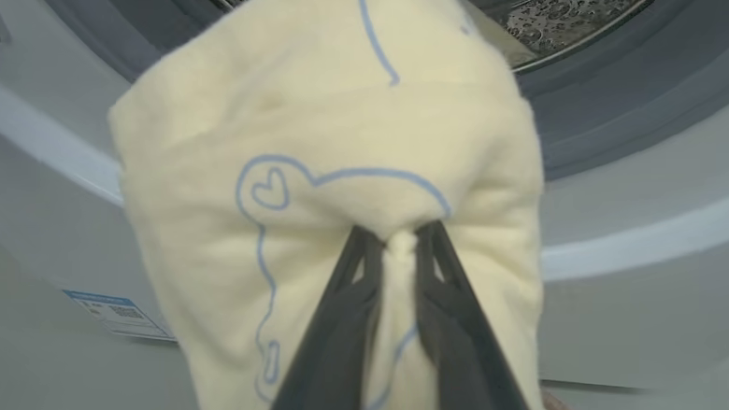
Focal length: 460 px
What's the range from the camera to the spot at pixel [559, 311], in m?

0.341

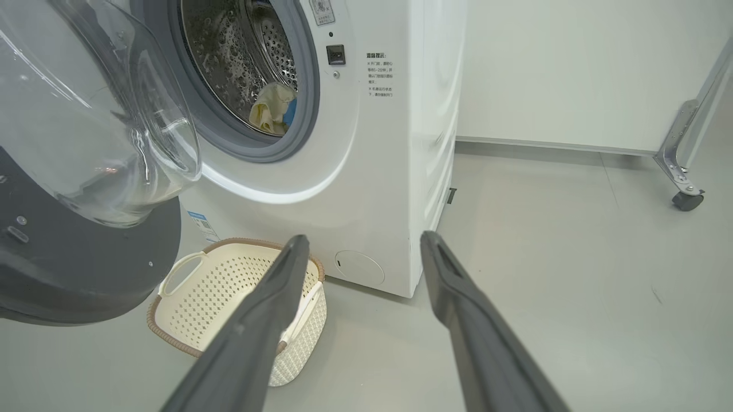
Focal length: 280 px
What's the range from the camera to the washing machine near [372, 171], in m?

0.400

